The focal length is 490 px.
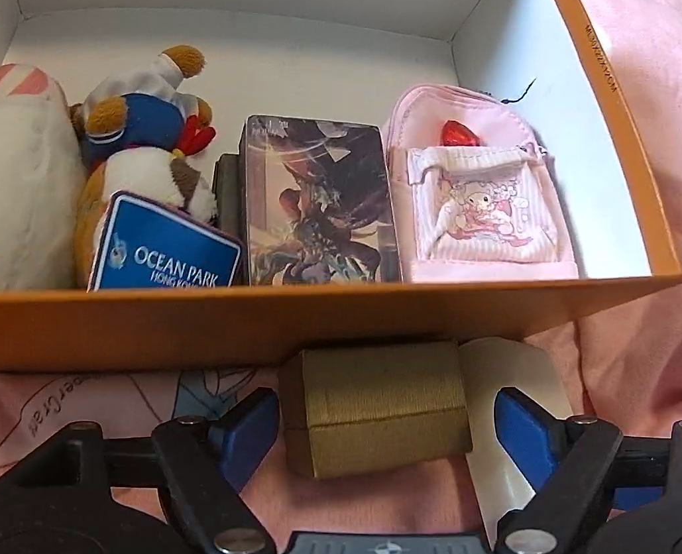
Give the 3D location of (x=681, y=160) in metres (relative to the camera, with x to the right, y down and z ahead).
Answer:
(0.203, -0.071, 0.241)

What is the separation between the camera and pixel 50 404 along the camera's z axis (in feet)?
0.541

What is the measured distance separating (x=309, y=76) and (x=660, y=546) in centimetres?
26.6

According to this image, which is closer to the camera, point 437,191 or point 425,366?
point 425,366

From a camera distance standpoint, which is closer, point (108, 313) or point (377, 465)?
point (108, 313)

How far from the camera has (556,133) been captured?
0.701ft

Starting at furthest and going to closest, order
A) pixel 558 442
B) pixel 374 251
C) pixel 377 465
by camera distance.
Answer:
pixel 374 251 > pixel 377 465 > pixel 558 442

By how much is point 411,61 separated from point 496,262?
16.6 cm

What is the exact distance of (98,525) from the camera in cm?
5.9

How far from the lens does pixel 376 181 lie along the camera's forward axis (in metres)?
0.188

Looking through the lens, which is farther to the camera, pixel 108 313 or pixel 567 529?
pixel 108 313

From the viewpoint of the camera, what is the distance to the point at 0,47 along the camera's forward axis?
8.26 inches

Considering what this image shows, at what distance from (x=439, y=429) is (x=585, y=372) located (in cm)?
12.2

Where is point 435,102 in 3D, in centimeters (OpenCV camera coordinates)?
(4.3, -8.3, 22.1)

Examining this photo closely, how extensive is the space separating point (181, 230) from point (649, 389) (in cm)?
22.5

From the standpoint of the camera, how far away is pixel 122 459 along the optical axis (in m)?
0.089

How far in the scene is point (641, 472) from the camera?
8.3 cm

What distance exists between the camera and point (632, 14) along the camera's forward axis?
0.927ft

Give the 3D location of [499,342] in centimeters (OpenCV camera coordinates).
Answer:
(6.8, 2.8, 20.4)

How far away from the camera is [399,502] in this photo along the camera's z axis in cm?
18.7

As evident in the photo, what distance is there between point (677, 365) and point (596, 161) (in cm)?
11.1

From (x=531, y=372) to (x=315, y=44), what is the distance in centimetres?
21.7

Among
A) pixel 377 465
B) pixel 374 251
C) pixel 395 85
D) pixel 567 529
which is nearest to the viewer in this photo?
pixel 567 529
